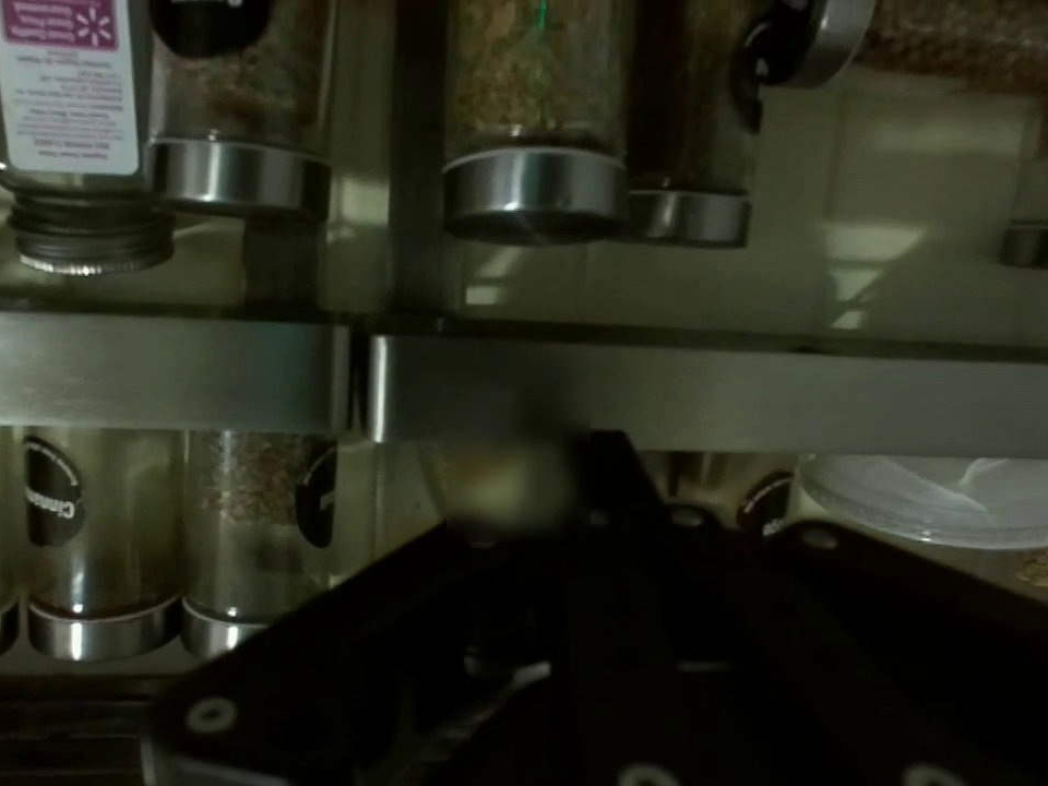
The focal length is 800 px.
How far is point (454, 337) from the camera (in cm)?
18.2
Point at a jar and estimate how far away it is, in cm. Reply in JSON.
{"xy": [537, 50], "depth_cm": 17.3}
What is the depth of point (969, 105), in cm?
27.2
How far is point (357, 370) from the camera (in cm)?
18.5
